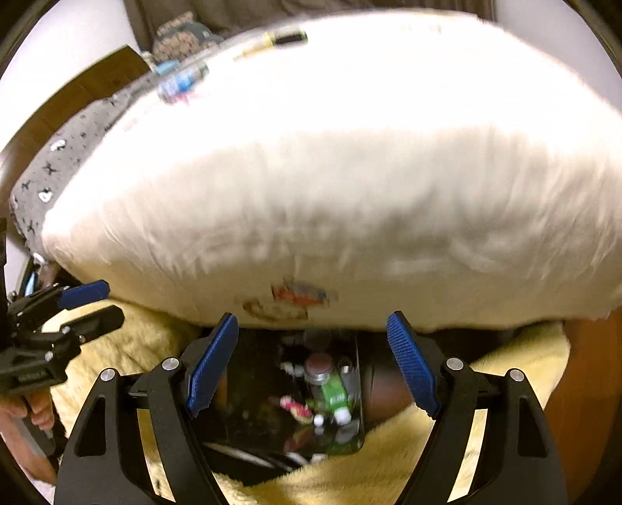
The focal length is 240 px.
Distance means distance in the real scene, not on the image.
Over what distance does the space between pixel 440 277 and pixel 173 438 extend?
0.512ft

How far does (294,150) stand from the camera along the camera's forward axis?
4.66 inches

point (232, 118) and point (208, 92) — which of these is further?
point (208, 92)

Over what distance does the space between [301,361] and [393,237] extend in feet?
1.360

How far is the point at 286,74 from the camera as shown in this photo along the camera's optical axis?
0.163 metres

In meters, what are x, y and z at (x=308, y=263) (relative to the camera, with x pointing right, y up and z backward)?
(-0.002, -0.005, -0.152)

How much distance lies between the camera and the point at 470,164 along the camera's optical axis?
92mm

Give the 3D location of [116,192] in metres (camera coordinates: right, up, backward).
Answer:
(-0.191, 0.062, -0.172)

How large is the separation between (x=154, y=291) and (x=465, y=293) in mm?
316

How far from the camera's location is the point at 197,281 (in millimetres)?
196

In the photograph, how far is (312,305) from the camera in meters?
0.218

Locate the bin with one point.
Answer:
[253,389]

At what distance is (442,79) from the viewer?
0.335ft

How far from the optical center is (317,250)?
0.465 ft

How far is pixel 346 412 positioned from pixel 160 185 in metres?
0.450

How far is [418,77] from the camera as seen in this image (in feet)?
0.356

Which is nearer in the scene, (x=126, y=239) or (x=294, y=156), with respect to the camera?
(x=294, y=156)
